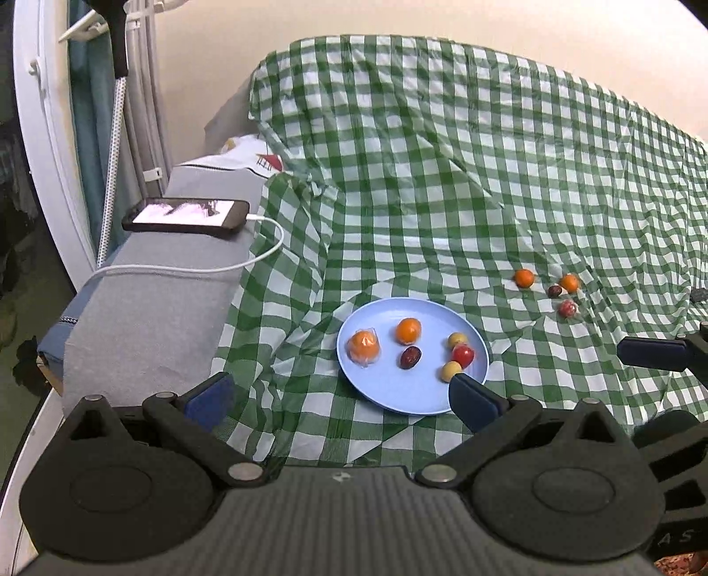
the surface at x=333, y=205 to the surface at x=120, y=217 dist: 0.58 m
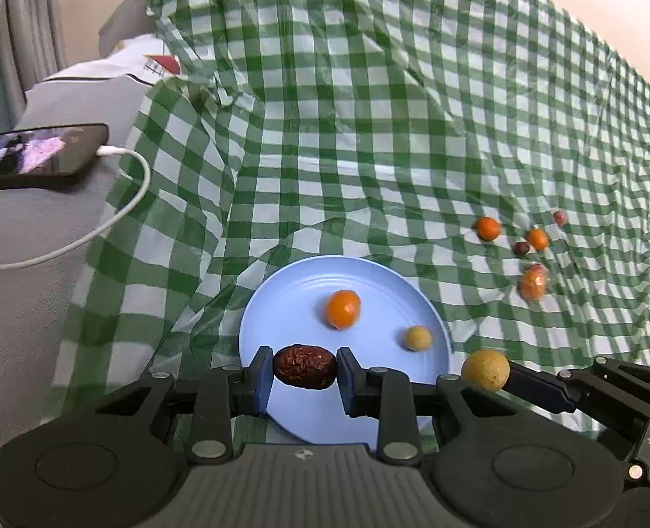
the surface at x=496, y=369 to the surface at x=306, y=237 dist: 0.27 m
